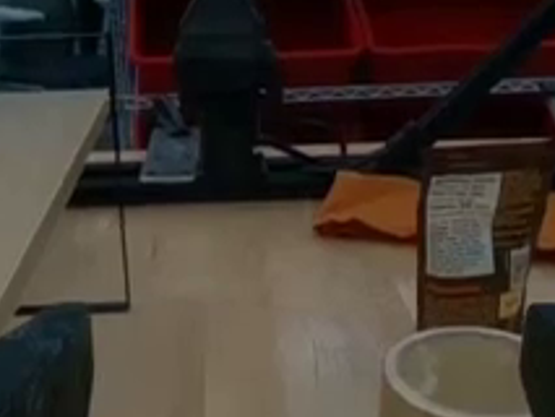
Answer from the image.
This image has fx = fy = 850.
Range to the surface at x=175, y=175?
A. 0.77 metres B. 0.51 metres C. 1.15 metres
A
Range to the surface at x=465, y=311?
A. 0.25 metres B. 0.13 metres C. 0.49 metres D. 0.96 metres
C
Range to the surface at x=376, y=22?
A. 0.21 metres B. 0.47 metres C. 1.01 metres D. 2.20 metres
D
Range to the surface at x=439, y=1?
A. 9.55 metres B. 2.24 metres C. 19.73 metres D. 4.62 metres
B
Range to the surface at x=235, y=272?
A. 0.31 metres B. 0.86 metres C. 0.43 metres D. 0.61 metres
D
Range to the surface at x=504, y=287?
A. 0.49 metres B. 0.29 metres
A
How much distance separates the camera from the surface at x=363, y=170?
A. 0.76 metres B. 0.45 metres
A
